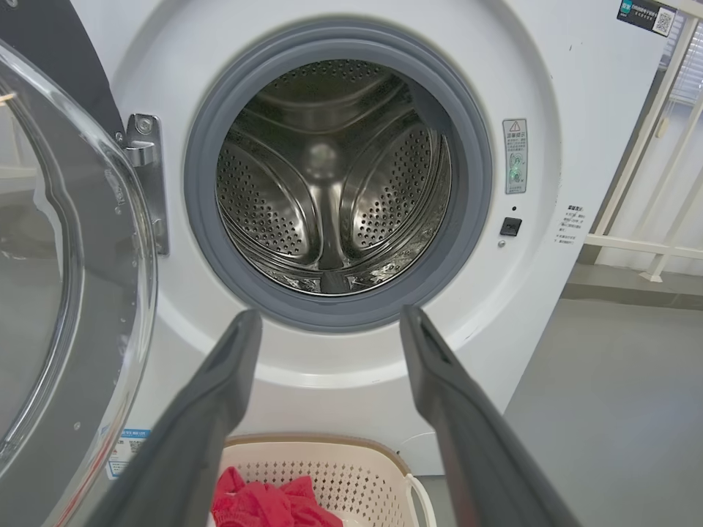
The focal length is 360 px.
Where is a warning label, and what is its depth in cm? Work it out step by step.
Position in the image: (515, 156)
Edge pixels: (514, 119), (517, 193)
Apparent span = √((517 - 514)² + (193 - 119)²) = 74 px
Real span ≈ 7.6 cm
Distance from the camera = focal length × real span / apparent span = 360 × 7.6 / 74 = 37.0 cm
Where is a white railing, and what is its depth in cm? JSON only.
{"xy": [693, 182], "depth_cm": 121.1}
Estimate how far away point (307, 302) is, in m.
0.44
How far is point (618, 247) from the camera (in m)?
1.32
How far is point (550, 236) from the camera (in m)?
0.39
